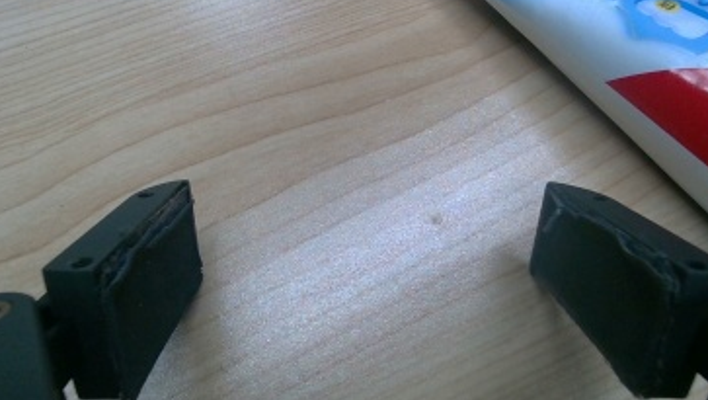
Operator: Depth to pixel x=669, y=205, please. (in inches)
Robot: 4.6
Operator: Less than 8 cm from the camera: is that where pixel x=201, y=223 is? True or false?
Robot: False
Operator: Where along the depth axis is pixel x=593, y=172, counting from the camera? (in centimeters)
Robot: 12.1
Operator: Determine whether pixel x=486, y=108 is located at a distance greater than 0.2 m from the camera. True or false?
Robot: False
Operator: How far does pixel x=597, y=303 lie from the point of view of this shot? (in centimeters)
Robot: 7.7
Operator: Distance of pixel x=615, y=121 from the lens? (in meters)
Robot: 0.119
